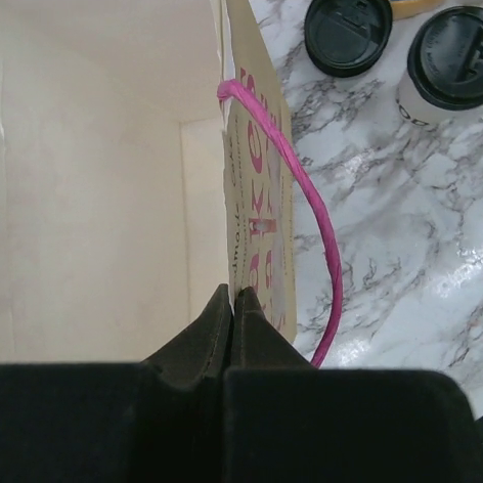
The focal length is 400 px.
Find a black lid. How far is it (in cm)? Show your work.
Pixel: (348, 26)
Edges: (305, 35), (389, 35)
Apparent size = 389 − 305 = 84 px
True size ≈ 9.0 cm
Distance = focal length × true size / apparent size = 400 × 9.0 / 84 = 42.9 cm
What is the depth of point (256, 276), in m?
0.164
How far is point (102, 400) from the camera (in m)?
0.032
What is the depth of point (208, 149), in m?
0.445
